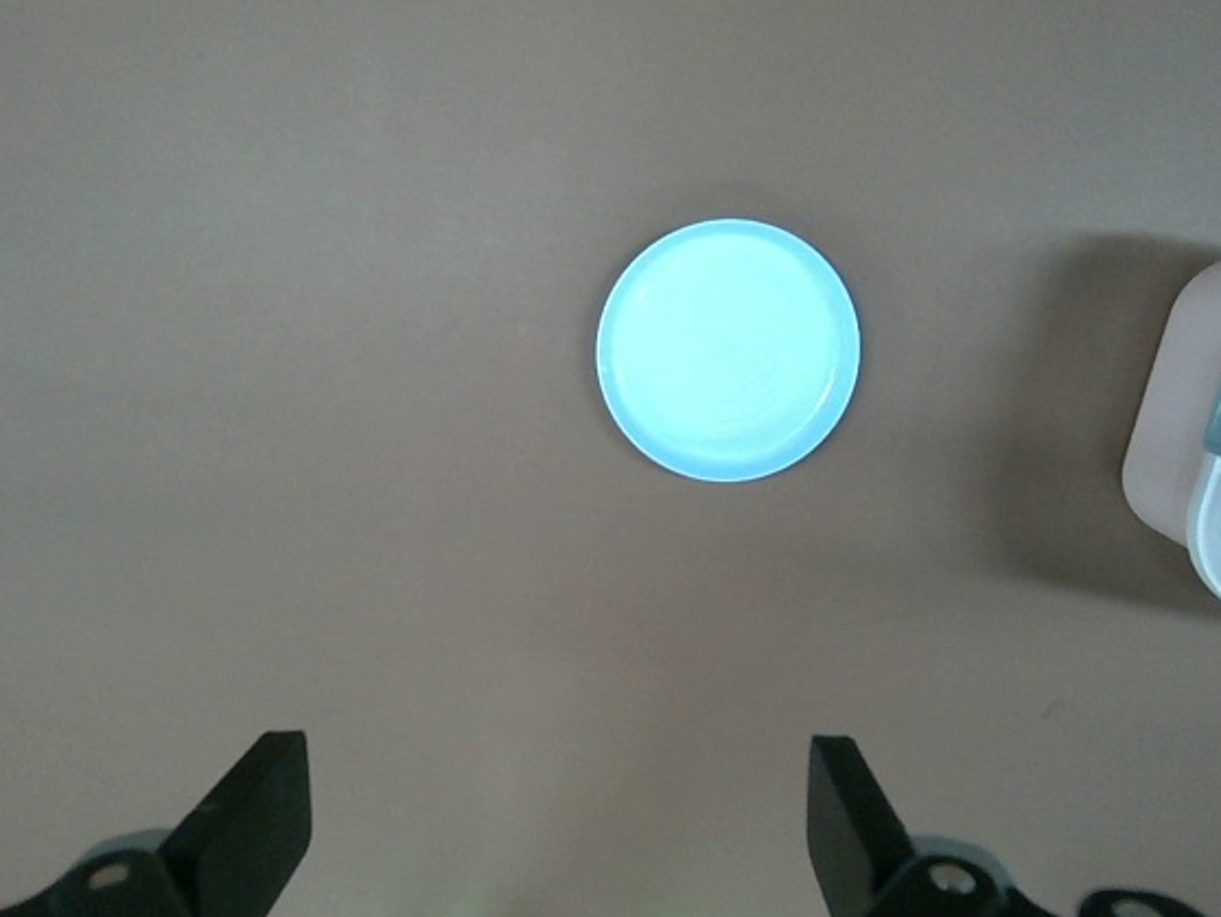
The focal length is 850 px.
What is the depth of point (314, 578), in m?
0.676
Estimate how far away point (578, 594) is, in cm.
66.0
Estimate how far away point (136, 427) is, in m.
0.665
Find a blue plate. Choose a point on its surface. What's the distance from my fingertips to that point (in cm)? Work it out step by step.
Where the fingertips would meet: pixel (557, 783), depth ≈ 16.4 cm
Blue plate: pixel (727, 327), depth ≈ 60.8 cm
Forward = object depth - fingertip depth = 60.8 - 16.4 = 44.4 cm
Right of the fingertips ≈ 9.4 cm
Down from the fingertips ≈ -15.9 cm
Total distance = √(forward² + right² + down²) = √(44.4² + 9.4² + (-15.9)²) = 48.1 cm
